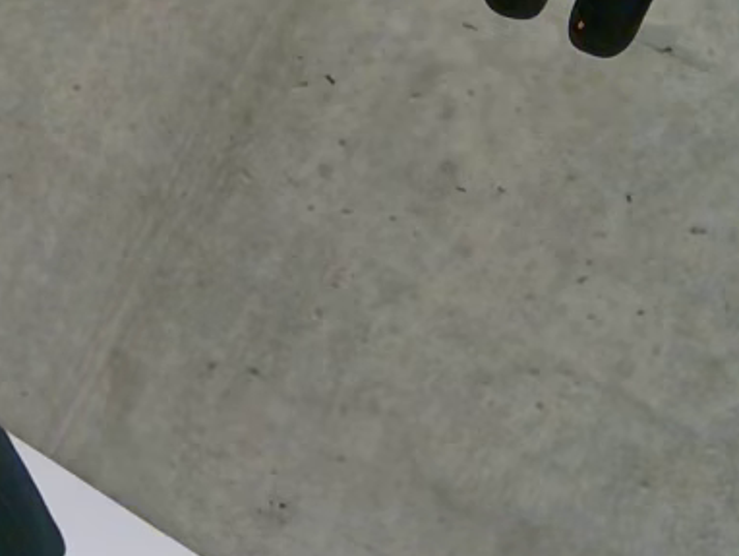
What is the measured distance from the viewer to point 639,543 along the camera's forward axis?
0.65 metres

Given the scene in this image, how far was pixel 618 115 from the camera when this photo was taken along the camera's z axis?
0.63 meters

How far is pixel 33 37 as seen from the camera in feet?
2.23

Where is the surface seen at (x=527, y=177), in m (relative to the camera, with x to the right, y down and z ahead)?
(0.128, -0.084, 0.641)

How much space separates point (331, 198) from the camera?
658mm

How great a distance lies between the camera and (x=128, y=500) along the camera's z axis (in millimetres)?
688

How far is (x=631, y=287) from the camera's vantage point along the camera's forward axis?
0.64 m

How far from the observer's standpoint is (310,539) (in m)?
0.67

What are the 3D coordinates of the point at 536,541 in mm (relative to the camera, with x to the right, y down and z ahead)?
(134, 213, 654)

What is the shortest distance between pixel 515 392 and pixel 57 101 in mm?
485

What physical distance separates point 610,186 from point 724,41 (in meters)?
0.14

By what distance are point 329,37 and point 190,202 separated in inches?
7.50

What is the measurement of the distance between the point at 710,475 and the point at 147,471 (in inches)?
18.43

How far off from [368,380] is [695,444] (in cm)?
26.1

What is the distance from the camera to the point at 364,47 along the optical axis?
2.131ft

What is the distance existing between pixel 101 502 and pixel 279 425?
175 millimetres

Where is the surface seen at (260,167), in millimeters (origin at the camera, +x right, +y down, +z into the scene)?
(-97, -97, 663)

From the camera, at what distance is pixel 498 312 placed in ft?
2.13
